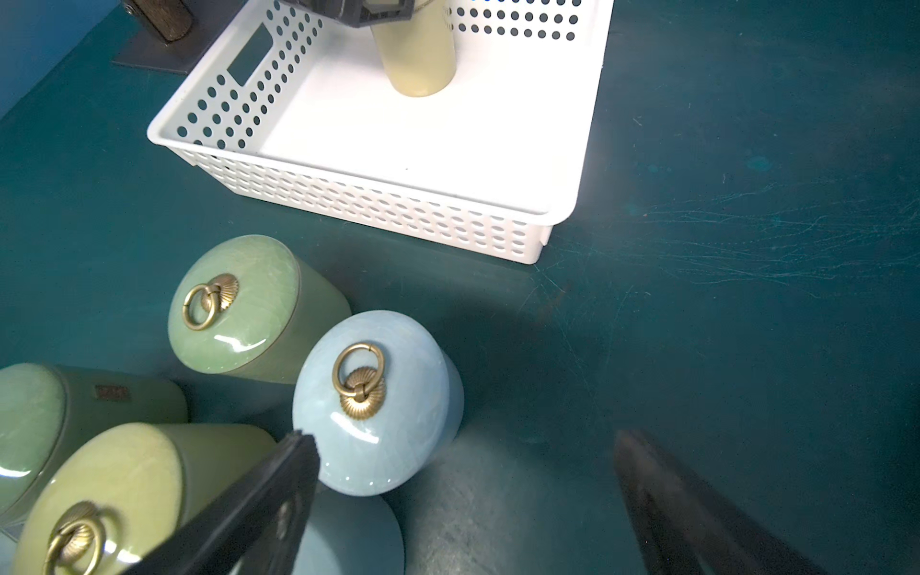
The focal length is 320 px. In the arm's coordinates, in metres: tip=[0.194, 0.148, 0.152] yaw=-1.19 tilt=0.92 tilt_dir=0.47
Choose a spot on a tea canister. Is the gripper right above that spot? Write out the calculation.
Tea canister: pixel (254, 308)
Where the gripper would land: (485, 448)
Error right in the image: about -0.130 m
Error up in the image: about 0.069 m
Image right, in the arm's axes = (cos(yaw), sin(yaw)) = (cos(-1.19), sin(-1.19)) = (0.372, -0.928)
Image up, in the arm's axes = (-sin(yaw), cos(yaw)) = (0.928, 0.372)
Move = error right * image right + error up * image up = -0.130 * (0.372, -0.928) + 0.069 * (0.928, 0.372) = (0.016, 0.146) m
Goal = tip + move = (0.194, 0.148) + (0.016, 0.146) = (0.210, 0.294) m
Length of the move = sqrt(0.016^2 + 0.146^2) = 0.147 m
Lined up (within 0.02 m)? 0.147 >= 0.02, so no
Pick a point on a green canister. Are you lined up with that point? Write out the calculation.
Green canister: pixel (107, 404)
Where the gripper would land: (485, 448)
Error right in the image: about -0.233 m
Error up in the image: about 0.022 m
Image right, in the arm's axes = (cos(yaw), sin(yaw)) = (cos(-1.19), sin(-1.19)) = (0.372, -0.928)
Image up, in the arm's axes = (-sin(yaw), cos(yaw)) = (0.928, 0.372)
Move = error right * image right + error up * image up = -0.233 * (0.372, -0.928) + 0.022 * (0.928, 0.372) = (-0.066, 0.224) m
Goal = tip + move = (0.194, 0.148) + (-0.066, 0.224) = (0.128, 0.372) m
Length of the move = sqrt((-0.066)^2 + 0.224^2) = 0.234 m
Lined up (within 0.02 m)? 0.234 >= 0.02, so no
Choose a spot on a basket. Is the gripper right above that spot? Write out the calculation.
Basket: pixel (458, 166)
Where the gripper would land: (485, 448)
Error right in the image: about -0.020 m
Error up in the image: about 0.234 m
Image right, in the arm's axes = (cos(yaw), sin(yaw)) = (cos(-1.19), sin(-1.19)) = (0.372, -0.928)
Image up, in the arm's axes = (-sin(yaw), cos(yaw)) = (0.928, 0.372)
Move = error right * image right + error up * image up = -0.020 * (0.372, -0.928) + 0.234 * (0.928, 0.372) = (0.210, 0.106) m
Goal = tip + move = (0.194, 0.148) + (0.210, 0.106) = (0.404, 0.254) m
Length of the move = sqrt(0.210^2 + 0.106^2) = 0.235 m
Lined up (within 0.02 m)? 0.235 >= 0.02, so no
